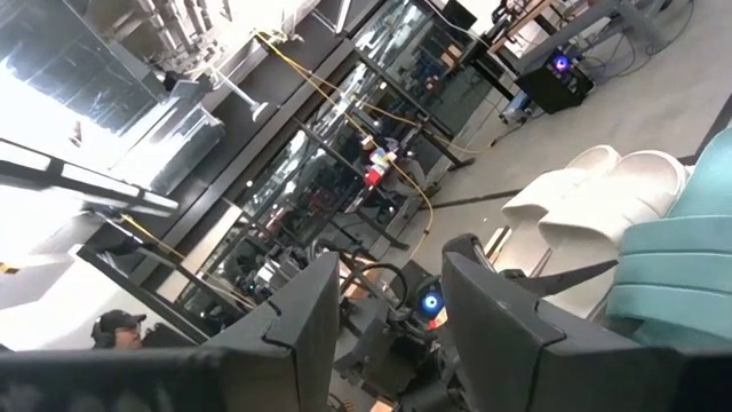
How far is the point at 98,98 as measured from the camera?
7.036ft

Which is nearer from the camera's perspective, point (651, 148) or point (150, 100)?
point (651, 148)

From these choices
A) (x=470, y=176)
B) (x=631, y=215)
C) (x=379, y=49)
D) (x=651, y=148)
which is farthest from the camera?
(x=379, y=49)

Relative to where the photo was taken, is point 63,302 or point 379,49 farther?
point 379,49

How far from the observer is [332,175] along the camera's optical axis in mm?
4593

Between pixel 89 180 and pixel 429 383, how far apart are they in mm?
2597

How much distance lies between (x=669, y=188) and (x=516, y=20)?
3636mm

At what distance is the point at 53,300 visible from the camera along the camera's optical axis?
3294 mm

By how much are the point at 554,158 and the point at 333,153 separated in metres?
2.502

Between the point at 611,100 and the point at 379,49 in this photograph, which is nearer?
the point at 611,100

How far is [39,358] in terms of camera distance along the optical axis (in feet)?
0.110

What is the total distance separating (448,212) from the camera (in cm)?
404.1

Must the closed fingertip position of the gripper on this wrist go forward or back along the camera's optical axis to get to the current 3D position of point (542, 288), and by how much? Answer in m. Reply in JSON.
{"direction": "forward", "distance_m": 0.171}

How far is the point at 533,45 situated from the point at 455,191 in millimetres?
1668

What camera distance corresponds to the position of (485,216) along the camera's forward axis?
10.635 feet

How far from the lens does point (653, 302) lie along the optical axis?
23.9 cm

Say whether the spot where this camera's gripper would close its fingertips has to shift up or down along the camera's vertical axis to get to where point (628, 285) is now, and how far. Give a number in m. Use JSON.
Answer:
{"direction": "down", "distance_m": 0.040}

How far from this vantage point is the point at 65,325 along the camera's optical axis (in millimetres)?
3272

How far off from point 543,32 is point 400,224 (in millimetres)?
2591

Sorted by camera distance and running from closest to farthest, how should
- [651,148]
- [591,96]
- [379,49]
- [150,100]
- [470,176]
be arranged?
[651,148] < [150,100] < [591,96] < [470,176] < [379,49]

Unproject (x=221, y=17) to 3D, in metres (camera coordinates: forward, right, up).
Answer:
(3.343, -1.289, 1.666)

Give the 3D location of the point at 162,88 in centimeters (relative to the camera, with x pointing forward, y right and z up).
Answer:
(280.4, -152.3, 86.0)

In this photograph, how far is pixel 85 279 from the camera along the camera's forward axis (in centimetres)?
334.6

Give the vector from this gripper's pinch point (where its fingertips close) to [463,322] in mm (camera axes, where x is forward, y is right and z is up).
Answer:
(-19, 14, -10)

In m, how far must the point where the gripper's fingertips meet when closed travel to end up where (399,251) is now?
4.420

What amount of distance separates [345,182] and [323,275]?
4530mm

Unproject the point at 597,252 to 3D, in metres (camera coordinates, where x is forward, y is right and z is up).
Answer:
(0.343, 0.217, -0.046)
